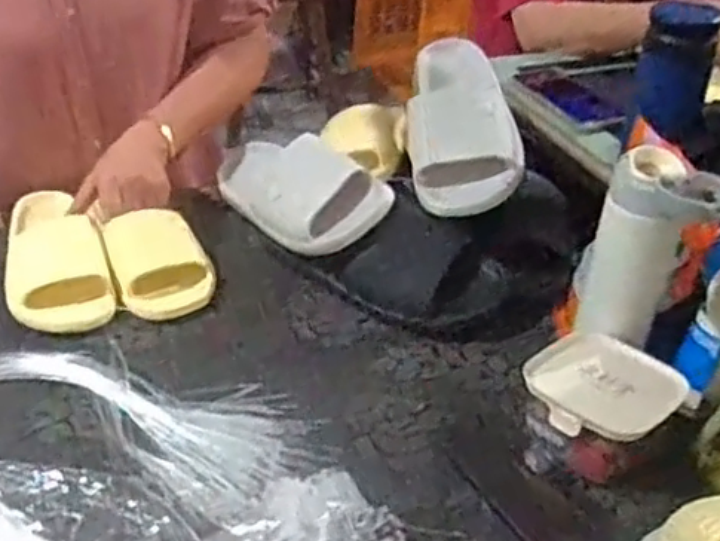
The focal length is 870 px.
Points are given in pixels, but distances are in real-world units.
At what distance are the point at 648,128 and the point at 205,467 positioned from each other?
53.1 cm

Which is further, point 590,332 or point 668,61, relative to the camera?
point 668,61

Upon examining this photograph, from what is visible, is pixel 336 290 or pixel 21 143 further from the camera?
pixel 21 143

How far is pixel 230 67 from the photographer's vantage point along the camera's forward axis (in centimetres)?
104.9

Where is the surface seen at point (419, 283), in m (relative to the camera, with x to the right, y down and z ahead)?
(0.058, 0.013, 0.887)

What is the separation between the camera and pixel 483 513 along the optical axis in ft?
2.287

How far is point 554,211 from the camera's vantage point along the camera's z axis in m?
0.955

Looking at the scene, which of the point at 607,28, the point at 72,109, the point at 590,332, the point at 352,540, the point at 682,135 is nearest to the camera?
the point at 352,540

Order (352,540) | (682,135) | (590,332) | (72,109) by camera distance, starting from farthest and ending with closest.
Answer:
(72,109) > (682,135) > (590,332) > (352,540)

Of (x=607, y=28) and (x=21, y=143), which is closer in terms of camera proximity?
(x=21, y=143)

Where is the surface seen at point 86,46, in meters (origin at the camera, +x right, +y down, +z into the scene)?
(-0.311, -0.255, 0.969)

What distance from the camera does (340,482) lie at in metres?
0.671

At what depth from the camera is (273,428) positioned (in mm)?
743

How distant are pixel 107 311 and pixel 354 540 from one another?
36.0 centimetres

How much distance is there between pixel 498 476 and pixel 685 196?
26.4 centimetres

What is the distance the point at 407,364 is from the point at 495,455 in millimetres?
134

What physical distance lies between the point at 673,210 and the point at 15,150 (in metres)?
0.712

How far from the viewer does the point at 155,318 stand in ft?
2.802

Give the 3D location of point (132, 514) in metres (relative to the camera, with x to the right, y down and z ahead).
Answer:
(-0.173, 0.186, 0.658)

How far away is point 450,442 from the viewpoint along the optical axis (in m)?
0.755

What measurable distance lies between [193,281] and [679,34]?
530mm

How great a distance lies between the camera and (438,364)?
2.756 ft

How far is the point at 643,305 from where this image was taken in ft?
2.492
